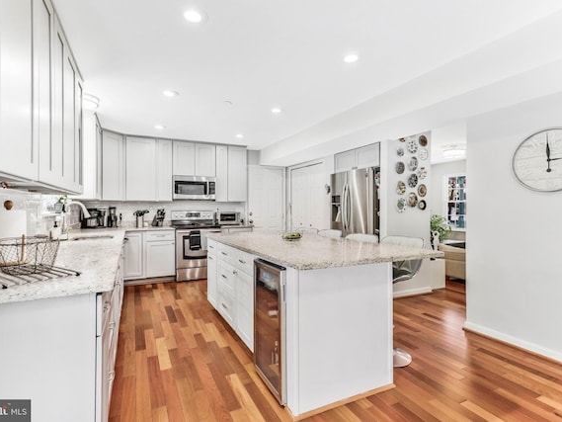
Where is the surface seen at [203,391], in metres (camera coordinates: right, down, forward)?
(-0.51, 1.20, 2.03)

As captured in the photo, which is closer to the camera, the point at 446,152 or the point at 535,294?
the point at 535,294

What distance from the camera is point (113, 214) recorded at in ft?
16.2

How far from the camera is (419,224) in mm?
4325

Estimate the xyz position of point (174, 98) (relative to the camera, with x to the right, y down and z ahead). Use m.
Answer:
(-1.15, -1.22, 3.29)

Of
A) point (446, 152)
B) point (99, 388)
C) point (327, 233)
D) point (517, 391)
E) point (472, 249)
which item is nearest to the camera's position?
point (99, 388)

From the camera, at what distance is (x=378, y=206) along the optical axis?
410 cm

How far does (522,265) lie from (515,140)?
1.11m

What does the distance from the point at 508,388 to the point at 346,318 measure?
4.08 feet

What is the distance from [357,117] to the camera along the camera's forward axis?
3431mm

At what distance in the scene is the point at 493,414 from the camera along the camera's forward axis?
181 cm

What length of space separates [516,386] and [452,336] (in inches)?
31.9

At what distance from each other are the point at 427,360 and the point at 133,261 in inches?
162

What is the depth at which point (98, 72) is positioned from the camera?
104 inches

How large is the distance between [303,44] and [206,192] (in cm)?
374

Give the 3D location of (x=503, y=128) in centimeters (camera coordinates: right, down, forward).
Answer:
(207, -76, 285)

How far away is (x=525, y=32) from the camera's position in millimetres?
1947

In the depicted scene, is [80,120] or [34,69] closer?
[34,69]

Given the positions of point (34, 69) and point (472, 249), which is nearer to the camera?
point (34, 69)

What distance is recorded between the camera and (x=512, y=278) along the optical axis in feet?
9.18

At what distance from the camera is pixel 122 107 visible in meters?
3.56

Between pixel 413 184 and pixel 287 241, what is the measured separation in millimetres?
2329

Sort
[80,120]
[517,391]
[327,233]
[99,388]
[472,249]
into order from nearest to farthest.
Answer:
[99,388], [517,391], [80,120], [472,249], [327,233]
